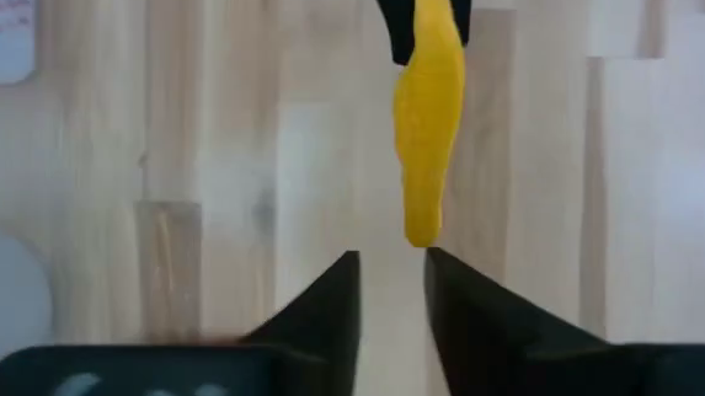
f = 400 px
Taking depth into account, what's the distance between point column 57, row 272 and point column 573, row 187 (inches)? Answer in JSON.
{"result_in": 11.9}

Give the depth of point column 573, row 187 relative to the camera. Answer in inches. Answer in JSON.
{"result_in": 9.0}

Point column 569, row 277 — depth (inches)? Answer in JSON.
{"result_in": 9.0}

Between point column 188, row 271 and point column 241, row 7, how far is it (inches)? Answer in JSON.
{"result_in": 6.0}

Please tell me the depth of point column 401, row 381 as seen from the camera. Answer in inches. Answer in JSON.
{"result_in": 9.1}

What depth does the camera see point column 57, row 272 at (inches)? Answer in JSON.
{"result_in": 9.0}

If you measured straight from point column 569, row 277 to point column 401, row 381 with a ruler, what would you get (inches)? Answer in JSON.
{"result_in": 4.5}

